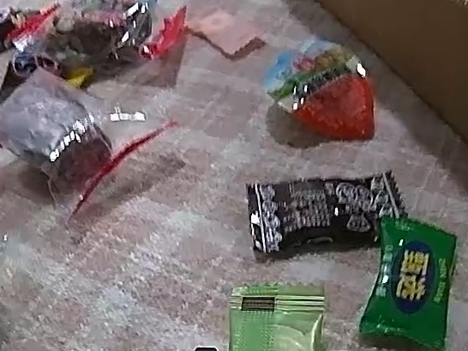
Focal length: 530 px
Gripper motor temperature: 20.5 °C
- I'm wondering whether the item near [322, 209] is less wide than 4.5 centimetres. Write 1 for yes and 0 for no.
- 1
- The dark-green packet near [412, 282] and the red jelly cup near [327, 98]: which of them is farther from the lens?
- the red jelly cup
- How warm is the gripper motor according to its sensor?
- 20.5 °C
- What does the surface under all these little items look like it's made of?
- Some kind of fabric
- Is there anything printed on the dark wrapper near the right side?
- Yes, it has white or silvery printed markings on a dark background.
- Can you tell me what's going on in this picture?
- Several small wrapped items that look like sweets or snacks, in green, black, red and clear packaging, are scattered on a pale pinkish checked surface.
